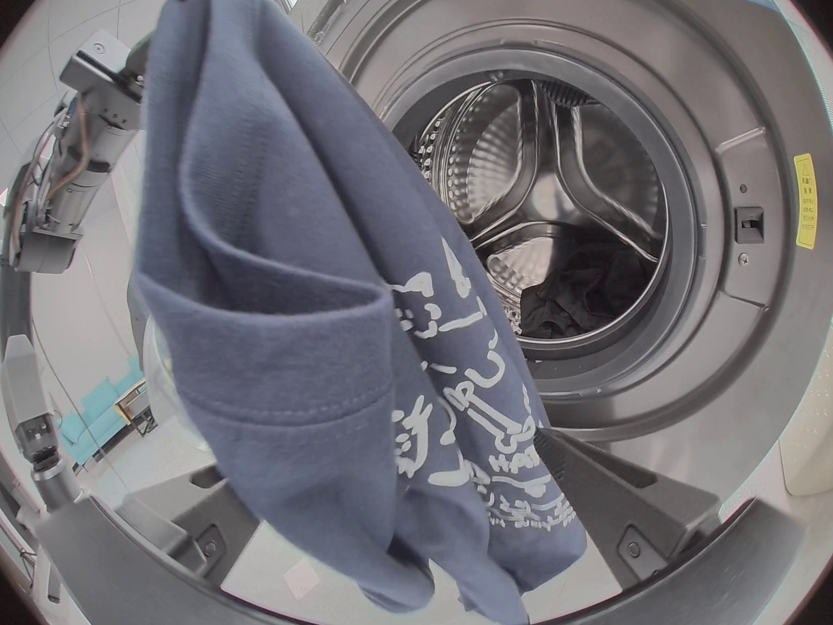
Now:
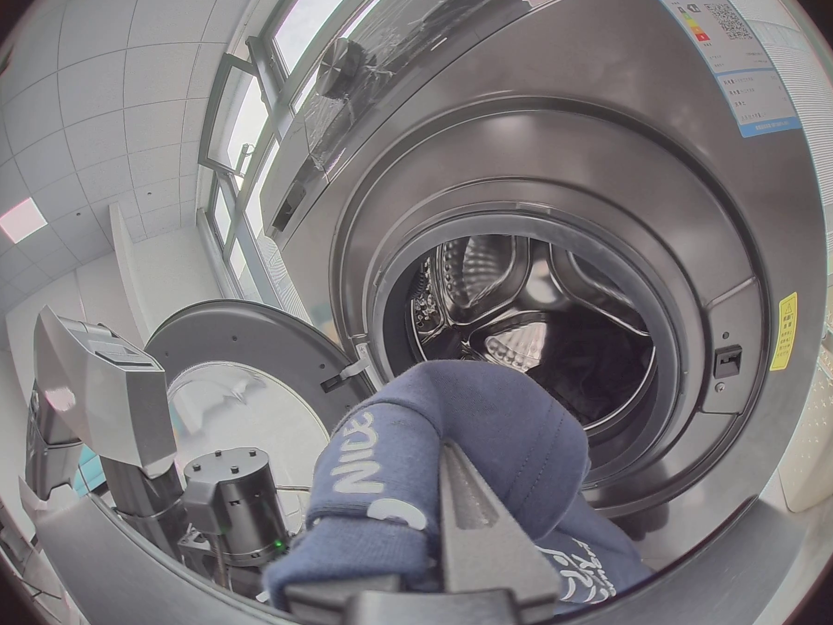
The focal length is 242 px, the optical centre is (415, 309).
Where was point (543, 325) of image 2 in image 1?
[549, 240]
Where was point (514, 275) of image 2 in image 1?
[519, 184]
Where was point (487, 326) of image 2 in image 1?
[490, 242]
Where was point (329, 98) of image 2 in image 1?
out of view
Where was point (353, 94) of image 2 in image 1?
out of view
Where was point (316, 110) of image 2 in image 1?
out of view
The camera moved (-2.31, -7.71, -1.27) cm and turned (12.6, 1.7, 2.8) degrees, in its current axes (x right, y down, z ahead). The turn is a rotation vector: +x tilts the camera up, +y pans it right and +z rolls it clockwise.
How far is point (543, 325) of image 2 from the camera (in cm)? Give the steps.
Match in image 1: (549, 240)
Lens distortion: too large to triangulate
Depth by eye ≈ 43.1 cm
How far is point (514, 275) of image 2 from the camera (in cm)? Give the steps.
Match in image 1: (519, 184)
Lens distortion: too large to triangulate
Depth by eye ≈ 43.8 cm
